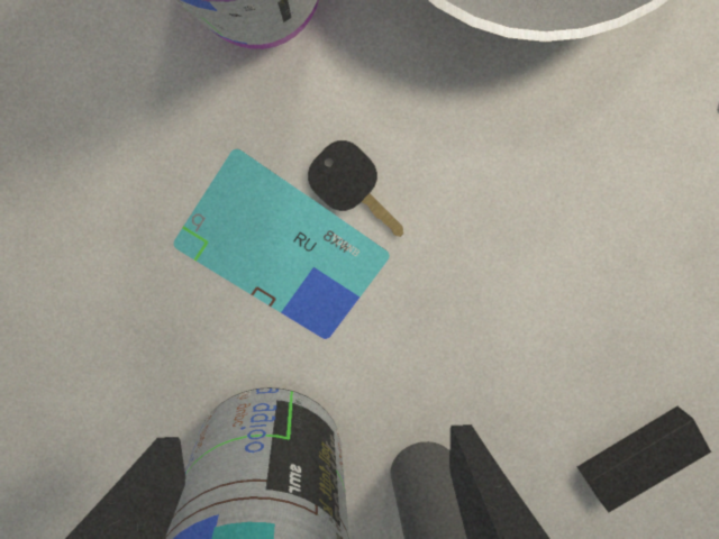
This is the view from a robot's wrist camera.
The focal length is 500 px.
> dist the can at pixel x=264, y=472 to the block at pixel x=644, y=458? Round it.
21 cm.
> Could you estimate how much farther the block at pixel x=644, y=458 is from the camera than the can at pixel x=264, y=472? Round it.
8 cm.
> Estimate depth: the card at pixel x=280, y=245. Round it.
23 cm.
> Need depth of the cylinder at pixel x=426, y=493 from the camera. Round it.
23 cm.
